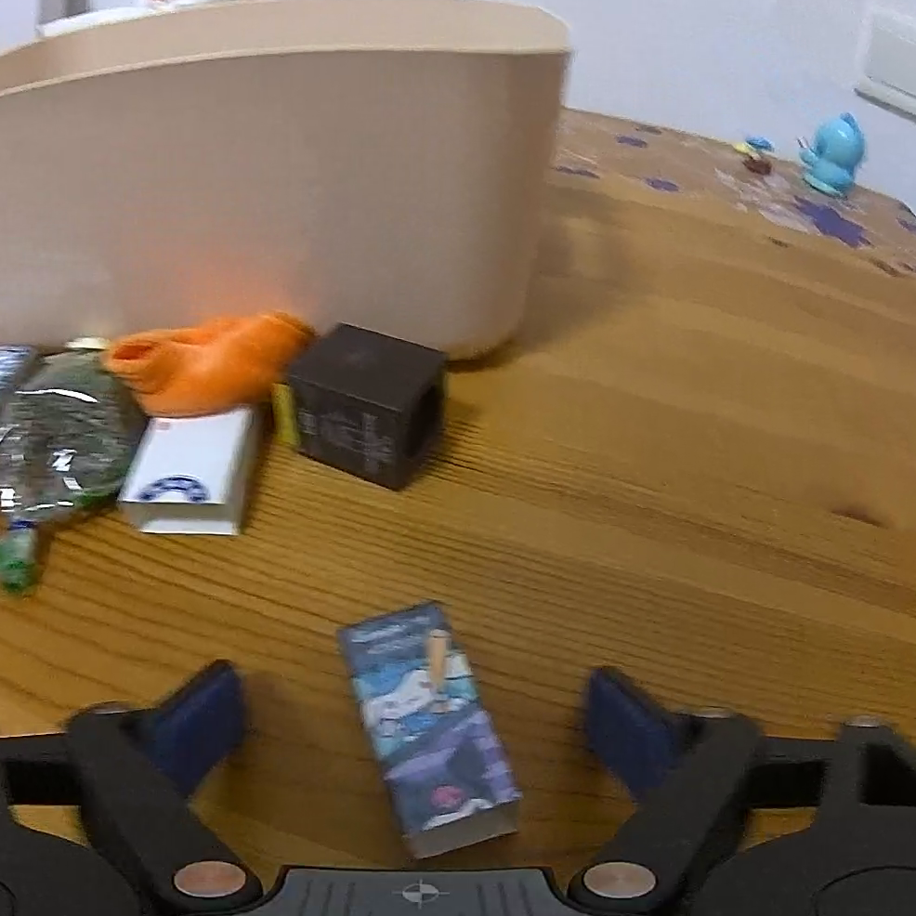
> Keeping the cartoon-printed box at 436,743 where it is, which way must the small blue figurine be moved to reach it, right or left?
left
> Which side of the image would the small blue figurine move toward on its way to the dark brown box at 369,396, the left or the right?
left
> in the photo, does the small blue figurine have to go down or up to get to the cartoon-printed box at 436,743?
down
